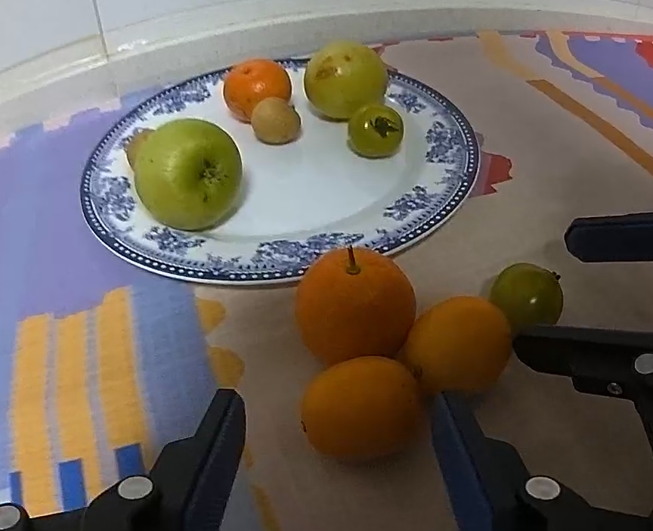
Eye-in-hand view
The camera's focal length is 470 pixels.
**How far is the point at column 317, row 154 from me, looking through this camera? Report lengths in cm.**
about 24.9 centimetres

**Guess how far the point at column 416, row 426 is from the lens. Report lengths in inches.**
about 4.9 inches

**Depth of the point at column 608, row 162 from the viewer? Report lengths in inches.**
about 9.9 inches

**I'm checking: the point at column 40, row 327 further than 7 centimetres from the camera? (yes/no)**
yes

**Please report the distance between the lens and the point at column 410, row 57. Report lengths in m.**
about 0.341 metres

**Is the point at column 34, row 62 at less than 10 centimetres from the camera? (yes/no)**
no

